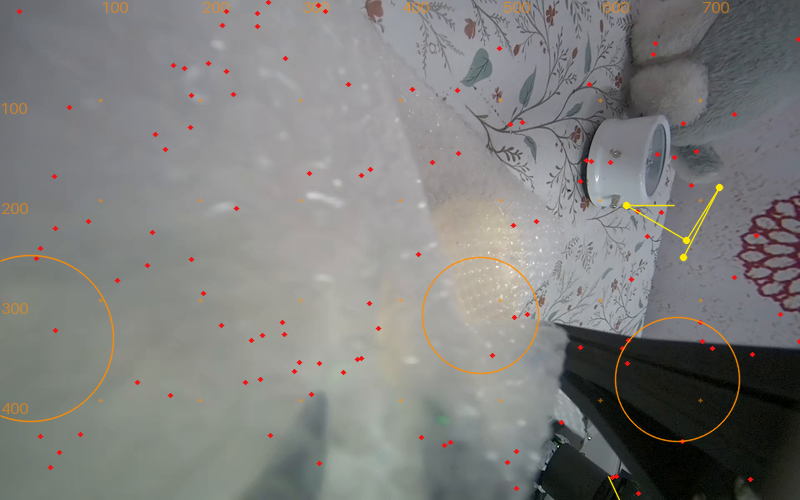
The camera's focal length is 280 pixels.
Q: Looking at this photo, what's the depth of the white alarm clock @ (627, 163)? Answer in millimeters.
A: 271
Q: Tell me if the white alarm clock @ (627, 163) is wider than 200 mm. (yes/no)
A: no
